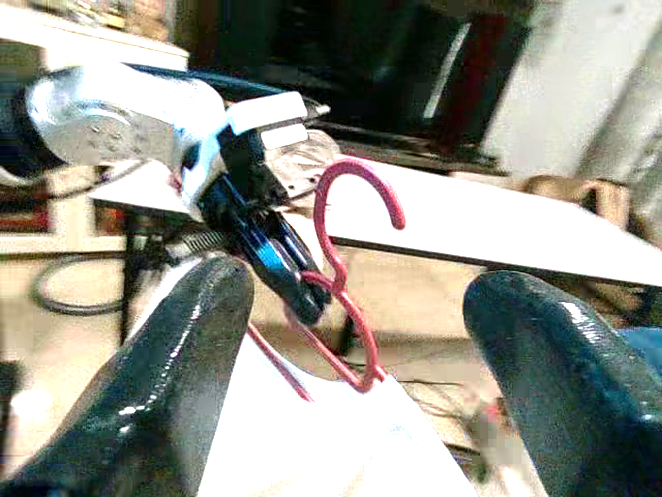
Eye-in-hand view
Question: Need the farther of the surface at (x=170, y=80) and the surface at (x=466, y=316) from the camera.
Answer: The surface at (x=170, y=80)

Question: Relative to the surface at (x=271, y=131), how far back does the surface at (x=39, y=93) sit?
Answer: 45mm

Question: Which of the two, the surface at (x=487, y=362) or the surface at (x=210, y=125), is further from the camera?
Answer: The surface at (x=210, y=125)

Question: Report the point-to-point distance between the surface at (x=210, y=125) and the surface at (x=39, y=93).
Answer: 129mm

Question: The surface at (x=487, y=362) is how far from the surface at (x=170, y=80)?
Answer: 326mm

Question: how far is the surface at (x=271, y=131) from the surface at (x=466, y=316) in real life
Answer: 201mm

